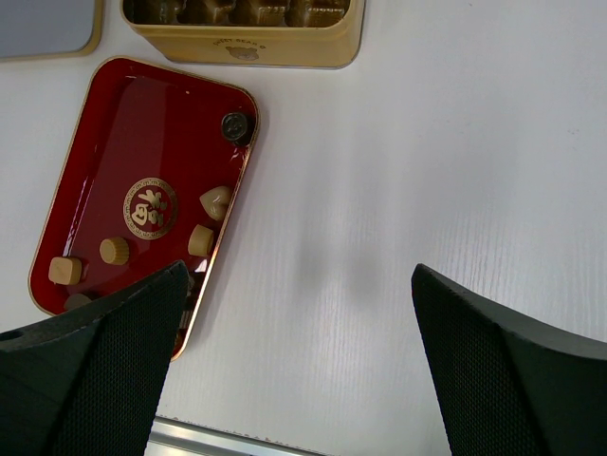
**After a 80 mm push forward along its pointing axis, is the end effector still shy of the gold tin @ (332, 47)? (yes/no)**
Yes

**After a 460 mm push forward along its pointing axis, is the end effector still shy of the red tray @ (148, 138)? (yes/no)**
No

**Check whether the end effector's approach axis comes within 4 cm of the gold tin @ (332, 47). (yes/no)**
Yes

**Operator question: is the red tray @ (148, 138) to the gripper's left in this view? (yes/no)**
Yes

